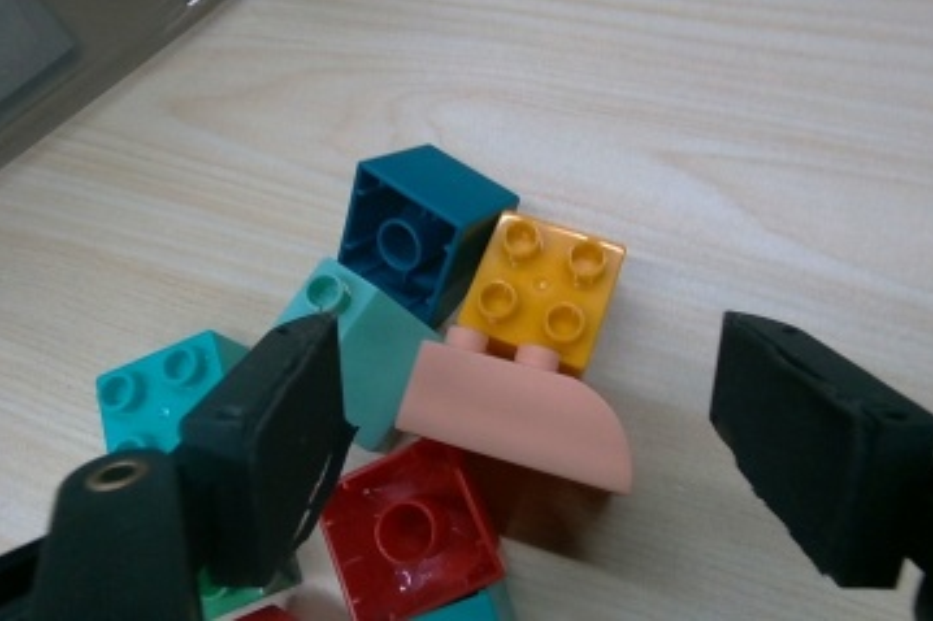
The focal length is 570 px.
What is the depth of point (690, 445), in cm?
13.6
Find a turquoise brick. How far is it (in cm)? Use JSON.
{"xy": [157, 383], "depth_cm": 13.6}
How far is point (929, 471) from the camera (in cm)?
6.3
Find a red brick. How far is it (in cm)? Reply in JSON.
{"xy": [411, 531], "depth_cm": 11.9}
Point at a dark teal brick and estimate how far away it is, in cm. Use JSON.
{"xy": [417, 229], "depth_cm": 13.6}
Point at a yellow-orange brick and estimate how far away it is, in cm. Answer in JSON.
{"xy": [541, 292], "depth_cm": 13.1}
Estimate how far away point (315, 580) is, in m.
0.14
